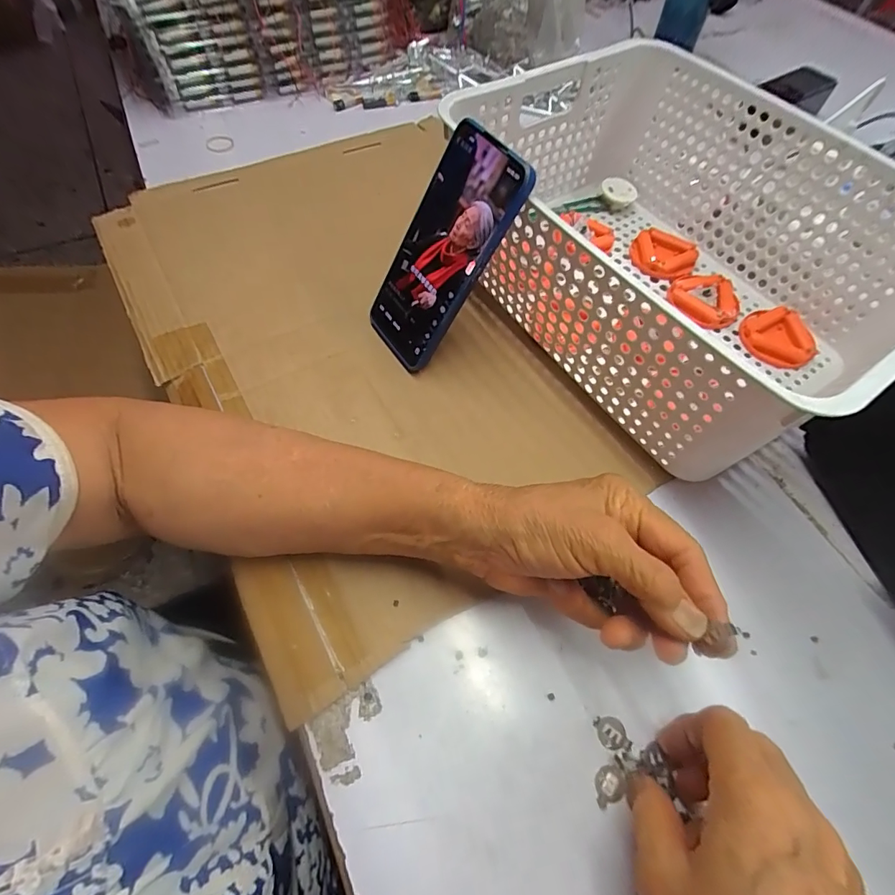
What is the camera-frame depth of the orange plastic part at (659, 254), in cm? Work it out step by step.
Opposite edges: (631, 243), (693, 269)
True size across the line of sight ≈ 6.7 cm
Size in the image = √((693 - 631)² + (269 - 243)²) = 67 px
Focal length ≈ 450 px
Depth = focal length · true size / size in the image = 450 · 6.7 / 67 = 45.0 cm
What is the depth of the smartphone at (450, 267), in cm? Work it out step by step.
Opposite edges: (503, 143), (396, 357)
True size across the line of sight ≈ 18.0 cm
Size in the image = √((503 - 396)² + (357 - 143)²) = 239 px
Depth = focal length · true size / size in the image = 450 · 18.0 / 239 = 33.9 cm
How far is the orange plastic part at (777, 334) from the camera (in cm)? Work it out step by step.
Opposite edges: (739, 338), (814, 338)
True size across the line of sight ≈ 6.7 cm
Size in the image = 814 - 739 = 75 px
Depth = focal length · true size / size in the image = 450 · 6.7 / 75 = 40.2 cm
